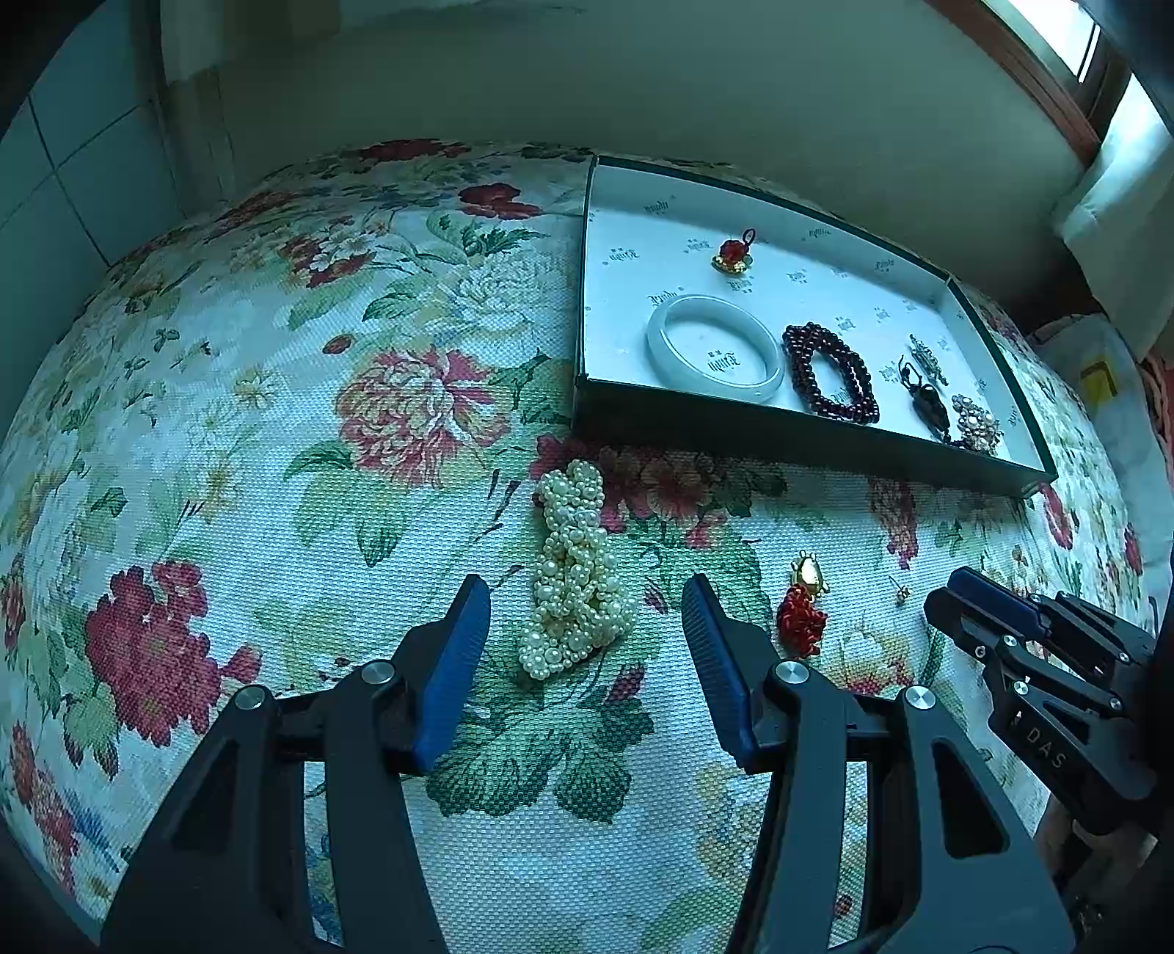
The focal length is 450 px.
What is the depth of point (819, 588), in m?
0.151
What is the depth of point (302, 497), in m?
0.145
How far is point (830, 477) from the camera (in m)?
0.186
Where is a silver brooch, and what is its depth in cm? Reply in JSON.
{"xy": [923, 356], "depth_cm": 24.4}
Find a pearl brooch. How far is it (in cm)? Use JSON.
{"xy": [585, 607], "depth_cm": 12.7}
